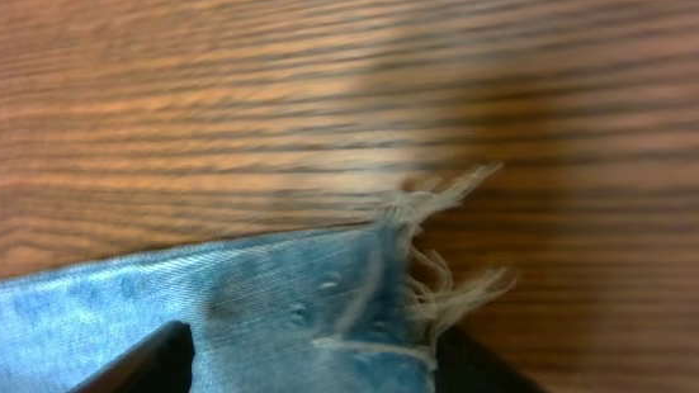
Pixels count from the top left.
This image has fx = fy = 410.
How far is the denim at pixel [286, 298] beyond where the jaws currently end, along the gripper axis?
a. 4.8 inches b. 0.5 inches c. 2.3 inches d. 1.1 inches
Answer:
b. 0.5 inches
